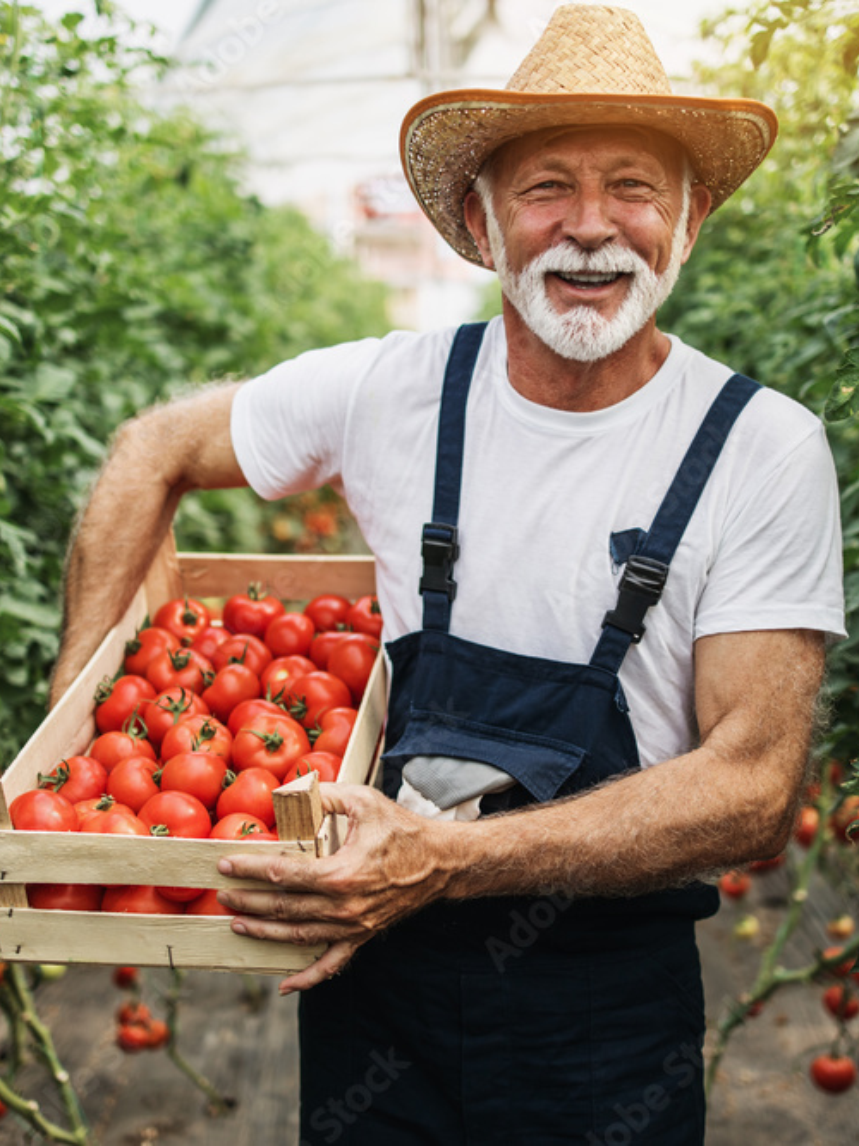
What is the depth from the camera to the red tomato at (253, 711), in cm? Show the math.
Opposite edges: (226, 725), (289, 713)
Physical size across the view: about 10.8 cm
Size in pixels = sqrt((289 - 226)^2 + (725 - 713)^2) = 64 px
Focal length: about 1210 px
Distance = focal length * physical size / size in pixels = 1210 * 10.8 / 64 = 204.2 cm
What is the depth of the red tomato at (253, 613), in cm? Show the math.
Opposite edges: (261, 584), (224, 626)
Physical size across the view: about 11.2 cm
Size in pixels = sqrt((261 - 224)^2 + (626 - 584)^2) = 56 px
Distance = focal length * physical size / size in pixels = 1210 * 11.2 / 56 = 242.0 cm
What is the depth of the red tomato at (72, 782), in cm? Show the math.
Opposite edges: (37, 786), (105, 768)
Physical size across the view: about 10.8 cm
Size in pixels = sqrt((105 - 37)^2 + (786 - 768)^2) = 70 px
Distance = focal length * physical size / size in pixels = 1210 * 10.8 / 70 = 186.7 cm
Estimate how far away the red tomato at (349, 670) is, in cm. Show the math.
Opposite edges: (352, 639), (352, 700)
Physical size across the view: about 10.9 cm
Size in pixels = 700 - 639 = 61 px
Distance = focal length * physical size / size in pixels = 1210 * 10.9 / 61 = 216.2 cm
